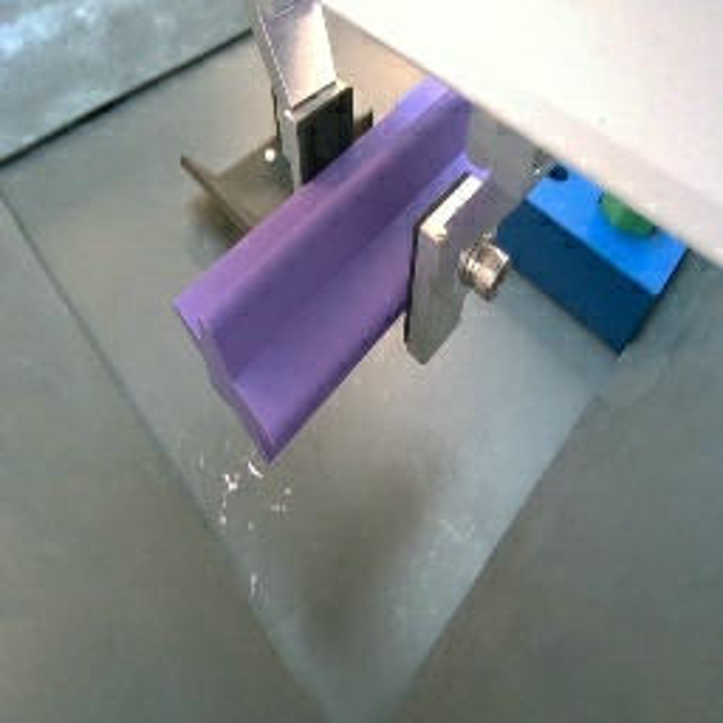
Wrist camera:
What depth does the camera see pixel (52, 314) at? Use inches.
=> It's about 12.2 inches away.
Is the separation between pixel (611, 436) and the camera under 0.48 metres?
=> Yes.
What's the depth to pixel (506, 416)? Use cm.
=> 29.7 centimetres from the camera.
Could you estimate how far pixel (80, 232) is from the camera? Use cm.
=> Around 37.5 centimetres.
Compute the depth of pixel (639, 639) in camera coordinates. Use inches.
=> I'd say 6.7 inches.
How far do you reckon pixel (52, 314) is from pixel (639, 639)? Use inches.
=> Approximately 14.5 inches.
